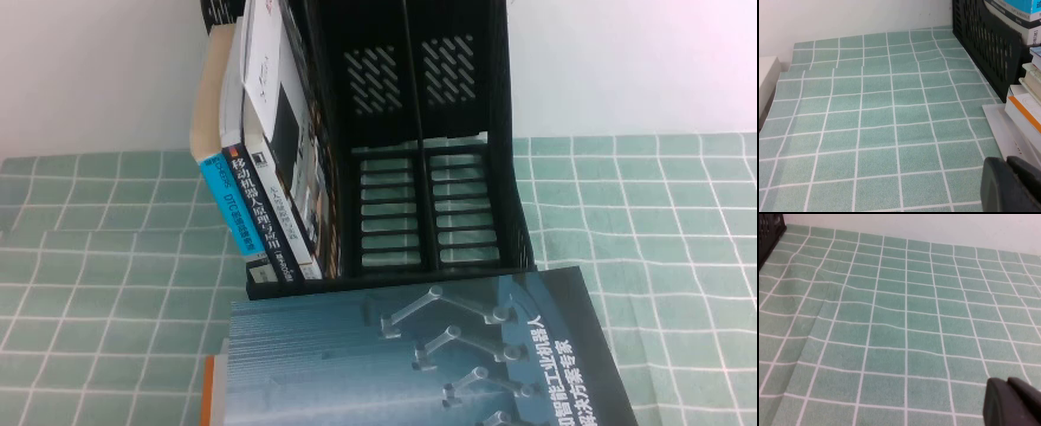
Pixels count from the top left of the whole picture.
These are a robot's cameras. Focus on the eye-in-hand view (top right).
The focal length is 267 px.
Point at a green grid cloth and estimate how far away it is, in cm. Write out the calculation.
Location: (882, 115)
Edges: (766, 119), (985, 118)
Span in pixels = √((985 - 766)² + (119 - 118)²) = 219 px
Real span ≈ 30.7 cm
Depth = focal length × real span / span in pixels = 267 × 30.7 / 219 = 37.4 cm
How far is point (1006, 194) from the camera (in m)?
0.084
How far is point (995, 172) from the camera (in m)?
0.099
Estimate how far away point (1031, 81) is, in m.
0.307
